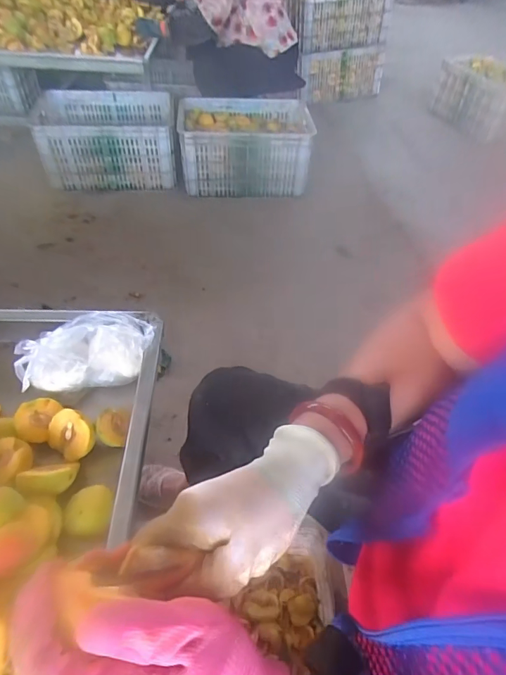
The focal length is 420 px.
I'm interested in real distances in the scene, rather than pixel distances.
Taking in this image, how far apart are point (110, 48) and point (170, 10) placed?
590 millimetres

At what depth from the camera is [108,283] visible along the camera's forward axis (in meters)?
1.42

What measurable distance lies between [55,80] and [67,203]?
2.113 ft

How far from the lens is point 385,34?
2.32m

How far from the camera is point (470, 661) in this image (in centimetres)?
20.4

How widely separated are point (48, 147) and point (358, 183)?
4.160 feet

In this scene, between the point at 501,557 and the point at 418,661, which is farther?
the point at 418,661

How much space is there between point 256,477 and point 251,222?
163.7cm

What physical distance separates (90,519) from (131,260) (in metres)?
1.15

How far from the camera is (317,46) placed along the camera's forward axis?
2197 millimetres

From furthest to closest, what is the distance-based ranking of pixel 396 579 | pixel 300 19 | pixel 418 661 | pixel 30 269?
pixel 300 19 > pixel 30 269 > pixel 396 579 > pixel 418 661

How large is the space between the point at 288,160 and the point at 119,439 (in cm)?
142.6

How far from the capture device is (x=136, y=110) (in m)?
1.81

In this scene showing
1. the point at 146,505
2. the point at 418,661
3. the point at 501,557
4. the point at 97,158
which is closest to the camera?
the point at 501,557

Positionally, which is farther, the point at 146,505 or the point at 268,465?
the point at 146,505

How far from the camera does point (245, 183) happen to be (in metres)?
1.71

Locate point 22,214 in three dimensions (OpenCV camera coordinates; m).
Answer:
(-0.819, -0.436, 1.507)

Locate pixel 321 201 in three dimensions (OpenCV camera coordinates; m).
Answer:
(0.300, -0.590, 1.822)

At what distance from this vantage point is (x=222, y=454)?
1.869 feet

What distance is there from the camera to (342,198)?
1.88 m

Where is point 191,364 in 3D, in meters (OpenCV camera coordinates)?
(-0.174, 0.076, 1.181)

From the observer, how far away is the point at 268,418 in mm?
509

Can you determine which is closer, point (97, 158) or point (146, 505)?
point (146, 505)
